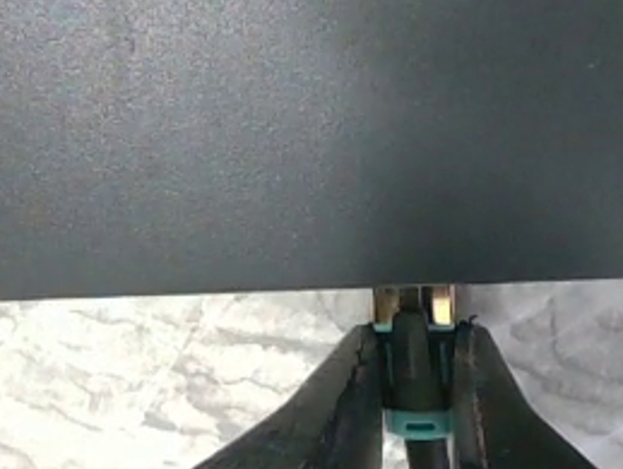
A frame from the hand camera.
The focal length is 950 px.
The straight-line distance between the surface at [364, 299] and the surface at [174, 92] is 5.0 cm.
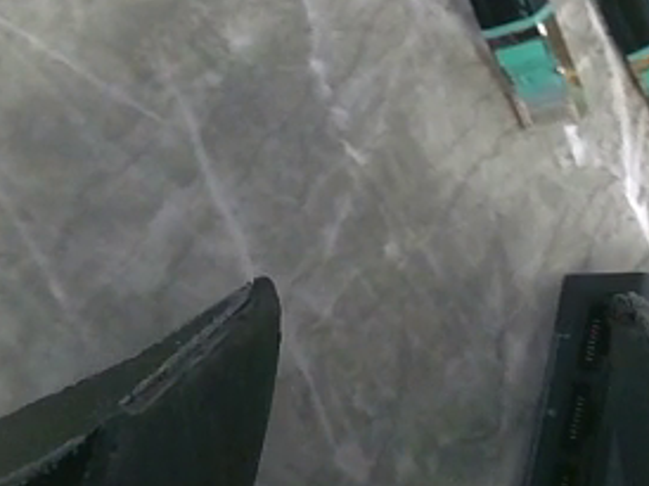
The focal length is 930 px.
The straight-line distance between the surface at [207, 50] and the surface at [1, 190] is 3.9 cm.
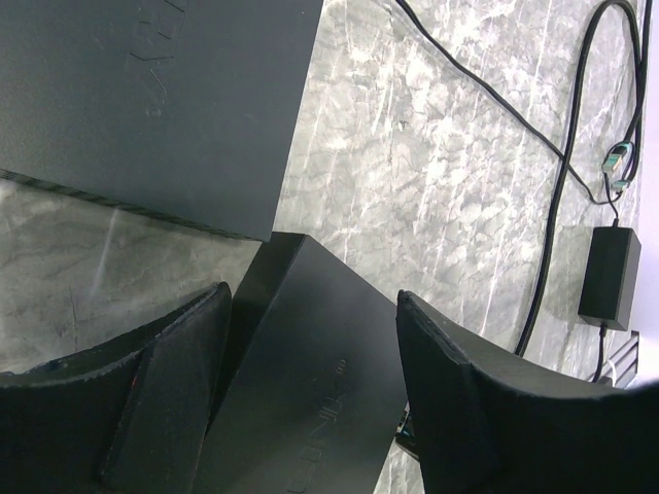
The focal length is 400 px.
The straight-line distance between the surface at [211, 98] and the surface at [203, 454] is 10.8 cm.
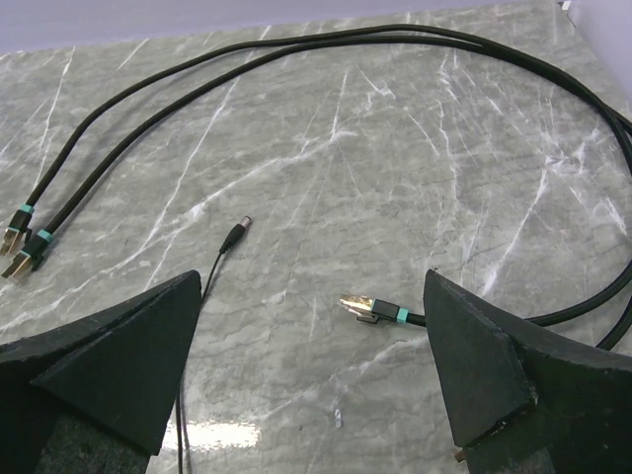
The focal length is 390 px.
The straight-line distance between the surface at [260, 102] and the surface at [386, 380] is 28.0 cm.
